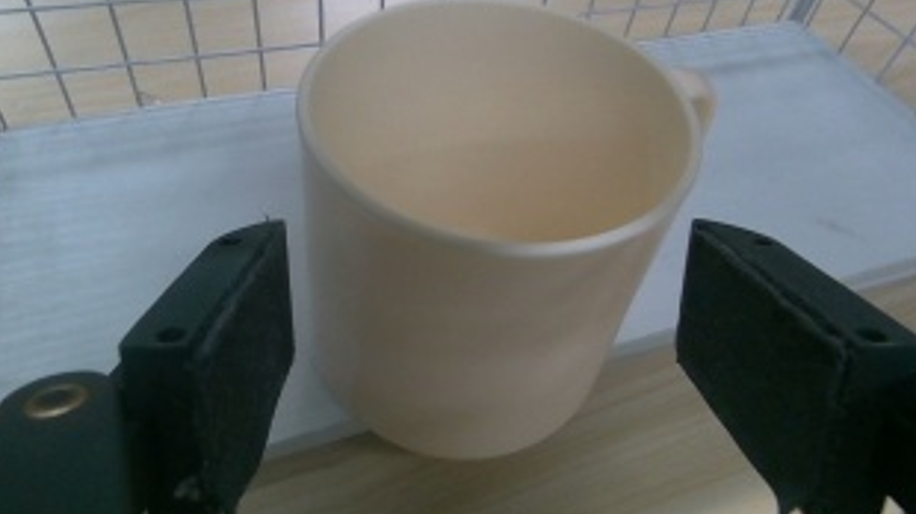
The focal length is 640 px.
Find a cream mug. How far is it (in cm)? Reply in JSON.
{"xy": [503, 131], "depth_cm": 17.8}
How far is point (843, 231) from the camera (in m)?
0.242
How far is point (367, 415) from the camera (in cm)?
15.9
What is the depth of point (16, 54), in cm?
29.6
